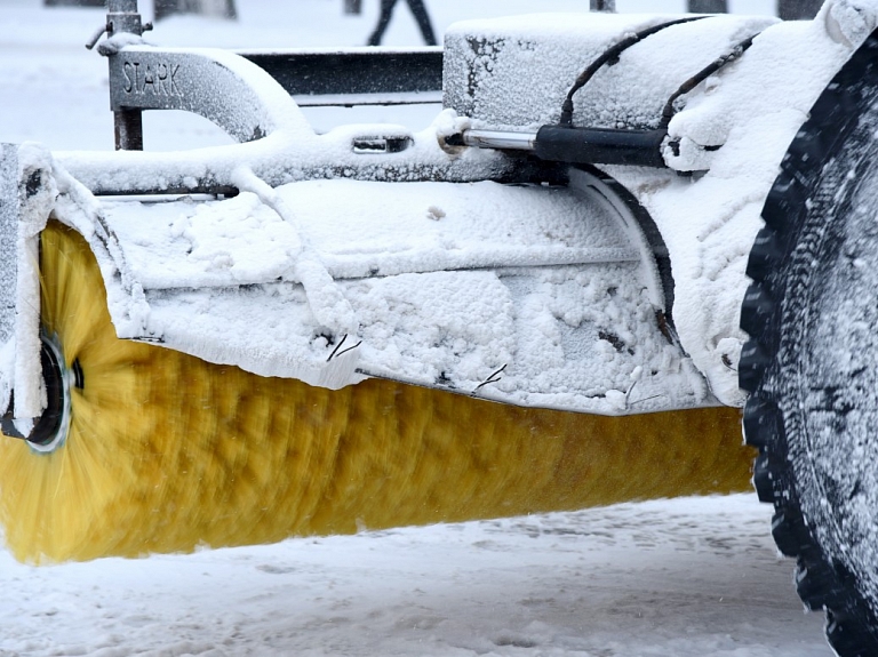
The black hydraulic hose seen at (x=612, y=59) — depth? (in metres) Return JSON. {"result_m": 3.68}
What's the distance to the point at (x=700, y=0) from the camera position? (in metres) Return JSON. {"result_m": 4.54}
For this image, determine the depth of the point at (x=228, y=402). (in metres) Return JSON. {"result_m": 3.51}
